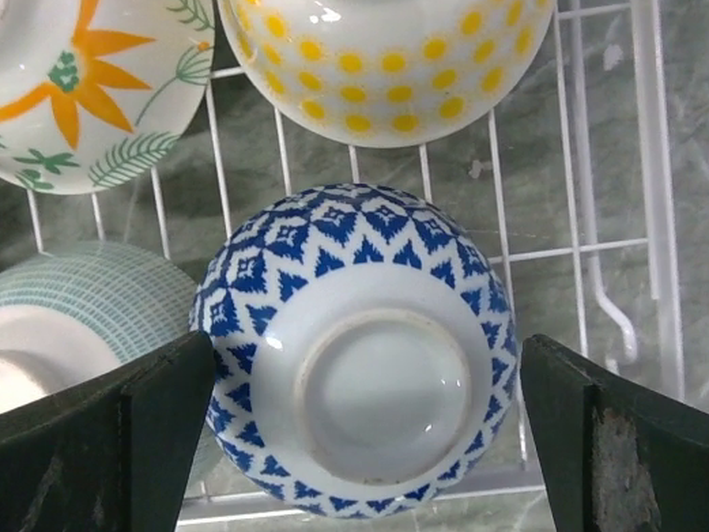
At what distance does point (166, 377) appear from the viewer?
11.9 cm

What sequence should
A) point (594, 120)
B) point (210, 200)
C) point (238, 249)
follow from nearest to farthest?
point (238, 249), point (594, 120), point (210, 200)

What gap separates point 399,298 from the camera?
147 millimetres

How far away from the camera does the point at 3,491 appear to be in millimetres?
70

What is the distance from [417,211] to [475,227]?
3.09 inches

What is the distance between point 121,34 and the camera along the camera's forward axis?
0.569 feet

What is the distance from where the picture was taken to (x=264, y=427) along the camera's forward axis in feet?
0.486

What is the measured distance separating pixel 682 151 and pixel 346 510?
20.3 cm

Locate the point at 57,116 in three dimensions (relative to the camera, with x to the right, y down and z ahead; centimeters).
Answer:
(-9.4, -4.8, 17.6)

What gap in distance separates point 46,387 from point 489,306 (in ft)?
0.440

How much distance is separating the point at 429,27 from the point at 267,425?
0.119 m

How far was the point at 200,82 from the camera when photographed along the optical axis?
20.2 cm

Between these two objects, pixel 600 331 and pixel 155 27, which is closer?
pixel 155 27

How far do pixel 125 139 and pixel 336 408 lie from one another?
0.123 meters

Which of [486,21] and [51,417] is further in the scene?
[486,21]

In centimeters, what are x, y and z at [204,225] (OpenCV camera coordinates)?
(-7.1, -1.9, 25.9)

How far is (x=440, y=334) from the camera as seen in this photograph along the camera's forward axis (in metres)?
0.141

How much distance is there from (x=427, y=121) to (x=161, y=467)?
0.436ft

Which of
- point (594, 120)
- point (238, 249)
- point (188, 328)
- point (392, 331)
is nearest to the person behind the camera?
point (392, 331)

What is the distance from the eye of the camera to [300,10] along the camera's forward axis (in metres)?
0.154

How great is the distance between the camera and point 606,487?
8.6 cm

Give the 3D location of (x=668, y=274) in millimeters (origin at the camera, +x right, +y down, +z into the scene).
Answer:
(112, 3, 183)

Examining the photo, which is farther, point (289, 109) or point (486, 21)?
point (289, 109)
